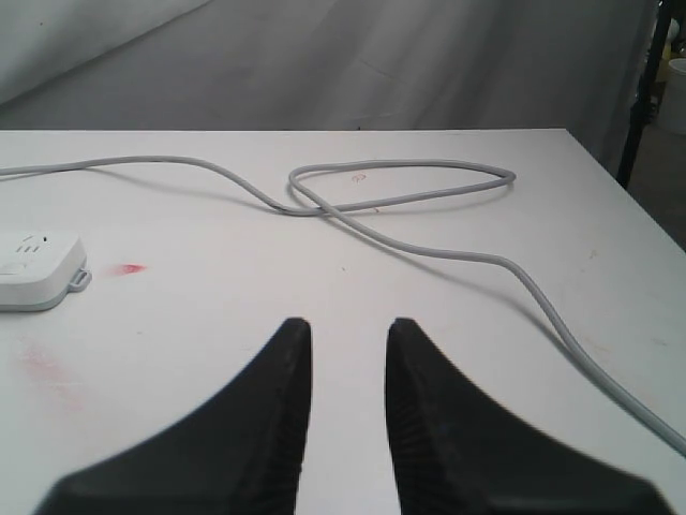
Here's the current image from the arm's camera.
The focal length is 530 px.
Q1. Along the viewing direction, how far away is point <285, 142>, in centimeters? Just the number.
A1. 65.1

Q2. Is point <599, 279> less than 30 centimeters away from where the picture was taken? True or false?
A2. false

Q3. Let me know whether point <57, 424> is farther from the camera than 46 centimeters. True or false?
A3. false

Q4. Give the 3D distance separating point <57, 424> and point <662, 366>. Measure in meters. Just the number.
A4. 0.387

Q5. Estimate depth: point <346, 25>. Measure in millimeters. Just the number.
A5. 876

